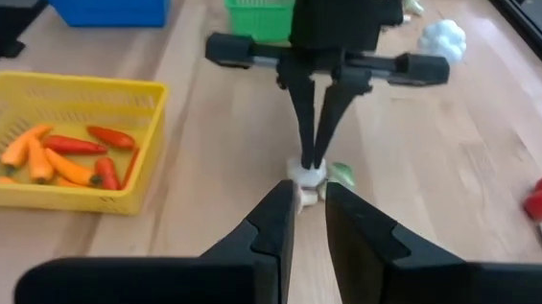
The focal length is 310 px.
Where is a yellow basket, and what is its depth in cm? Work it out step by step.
Pixel: (23, 99)
Edges: (63, 209), (72, 76)
Apparent size = sqrt((72 - 63)^2 + (209 - 76)^2) = 133 px
Physical size: about 11.4 cm
Depth = focal length * physical size / apparent size = 310 * 11.4 / 133 = 26.6 cm
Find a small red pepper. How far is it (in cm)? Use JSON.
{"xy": [112, 137], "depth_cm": 28.4}
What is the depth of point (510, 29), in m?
0.512
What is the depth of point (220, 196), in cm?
27.5
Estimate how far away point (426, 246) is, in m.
0.063
